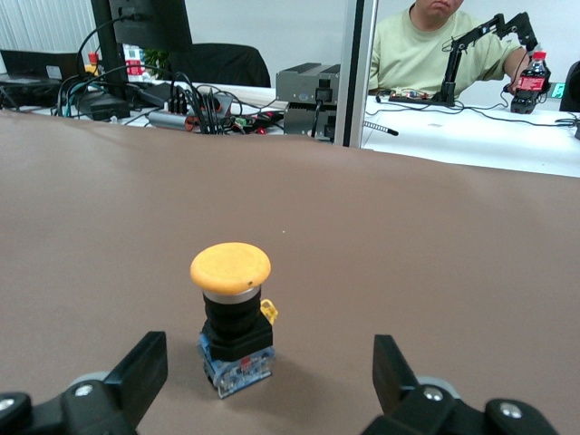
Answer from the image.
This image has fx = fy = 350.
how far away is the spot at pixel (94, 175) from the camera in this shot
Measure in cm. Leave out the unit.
46
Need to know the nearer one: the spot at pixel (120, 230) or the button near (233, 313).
button near (233, 313)
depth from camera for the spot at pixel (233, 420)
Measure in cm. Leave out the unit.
17
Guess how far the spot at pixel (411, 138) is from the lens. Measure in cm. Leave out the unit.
72
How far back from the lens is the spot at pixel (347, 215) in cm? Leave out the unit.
38
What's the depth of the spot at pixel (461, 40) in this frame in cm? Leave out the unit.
102
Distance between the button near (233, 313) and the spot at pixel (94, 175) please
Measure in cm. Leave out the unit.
39
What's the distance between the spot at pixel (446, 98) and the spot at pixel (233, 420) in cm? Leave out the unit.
113
